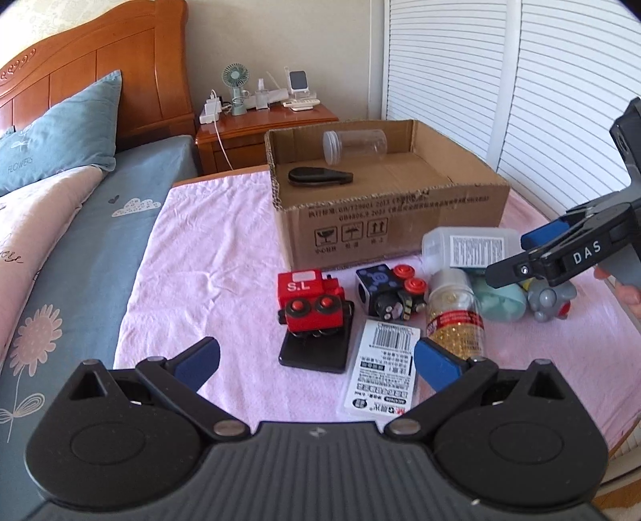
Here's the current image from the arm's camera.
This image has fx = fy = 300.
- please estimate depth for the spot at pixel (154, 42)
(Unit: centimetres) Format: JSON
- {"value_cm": 73}
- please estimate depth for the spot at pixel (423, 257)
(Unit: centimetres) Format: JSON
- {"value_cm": 29}
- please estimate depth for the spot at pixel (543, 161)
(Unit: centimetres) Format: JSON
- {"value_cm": 48}
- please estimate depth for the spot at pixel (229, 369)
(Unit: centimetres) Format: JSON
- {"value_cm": 22}
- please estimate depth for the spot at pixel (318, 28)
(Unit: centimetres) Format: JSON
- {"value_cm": 97}
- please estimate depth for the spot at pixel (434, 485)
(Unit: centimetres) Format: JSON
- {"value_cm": 4}
